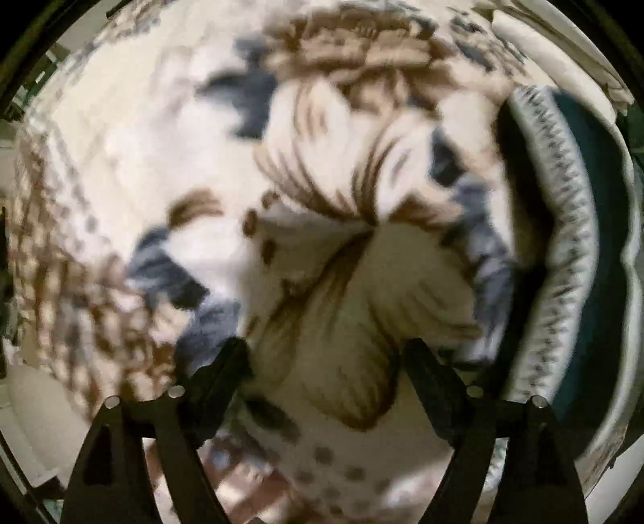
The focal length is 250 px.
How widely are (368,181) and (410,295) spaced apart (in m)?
0.067

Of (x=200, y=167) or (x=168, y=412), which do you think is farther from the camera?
(x=200, y=167)

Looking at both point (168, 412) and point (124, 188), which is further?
point (124, 188)

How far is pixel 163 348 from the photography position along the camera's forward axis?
121 millimetres

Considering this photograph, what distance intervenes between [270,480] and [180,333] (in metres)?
0.112

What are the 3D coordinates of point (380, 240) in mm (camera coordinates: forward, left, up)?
(129, -31, 17)

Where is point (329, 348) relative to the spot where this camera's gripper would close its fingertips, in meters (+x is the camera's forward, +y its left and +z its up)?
(-0.008, -0.004, -0.005)

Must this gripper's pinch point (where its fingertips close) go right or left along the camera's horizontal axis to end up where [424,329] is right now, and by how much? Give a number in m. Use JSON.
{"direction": "right", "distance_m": 0.054}

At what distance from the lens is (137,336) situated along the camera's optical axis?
4.76 inches

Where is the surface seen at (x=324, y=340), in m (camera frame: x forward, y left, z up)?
(0.123, -0.001, -0.035)

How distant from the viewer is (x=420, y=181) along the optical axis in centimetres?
13.2

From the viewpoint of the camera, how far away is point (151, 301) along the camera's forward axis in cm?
12.3

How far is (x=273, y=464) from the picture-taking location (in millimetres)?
116

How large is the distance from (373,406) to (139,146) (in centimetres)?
24.2

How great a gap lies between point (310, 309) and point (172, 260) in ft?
0.287

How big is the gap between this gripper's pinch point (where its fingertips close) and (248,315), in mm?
41

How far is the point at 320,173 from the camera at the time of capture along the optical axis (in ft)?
0.441

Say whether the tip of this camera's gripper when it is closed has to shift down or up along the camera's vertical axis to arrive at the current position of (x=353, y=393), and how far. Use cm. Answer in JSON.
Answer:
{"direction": "down", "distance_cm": 3.0}

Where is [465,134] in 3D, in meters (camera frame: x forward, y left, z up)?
(0.136, -0.103, 0.100)

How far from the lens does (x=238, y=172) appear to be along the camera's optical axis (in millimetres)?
135

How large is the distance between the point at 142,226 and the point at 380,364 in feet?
0.556

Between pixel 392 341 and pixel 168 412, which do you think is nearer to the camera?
pixel 168 412

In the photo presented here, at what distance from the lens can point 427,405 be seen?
0.080 metres

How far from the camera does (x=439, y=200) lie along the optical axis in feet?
0.430

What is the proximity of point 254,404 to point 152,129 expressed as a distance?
0.685ft
